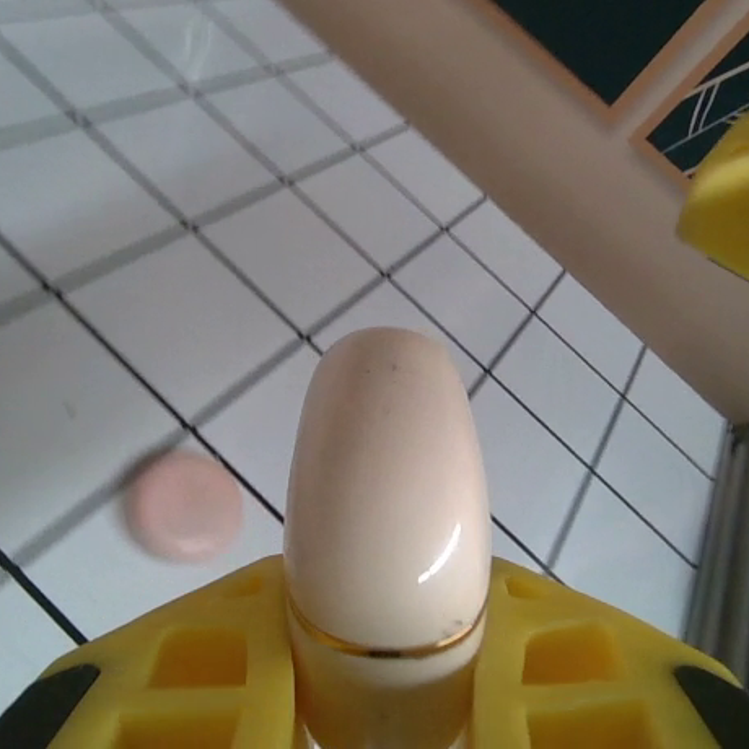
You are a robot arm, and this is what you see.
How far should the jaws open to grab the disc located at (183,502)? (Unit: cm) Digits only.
5.1
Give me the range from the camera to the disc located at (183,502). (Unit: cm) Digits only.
27.8
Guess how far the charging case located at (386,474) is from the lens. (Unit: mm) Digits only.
64
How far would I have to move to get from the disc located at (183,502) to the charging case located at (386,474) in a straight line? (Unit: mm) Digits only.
235
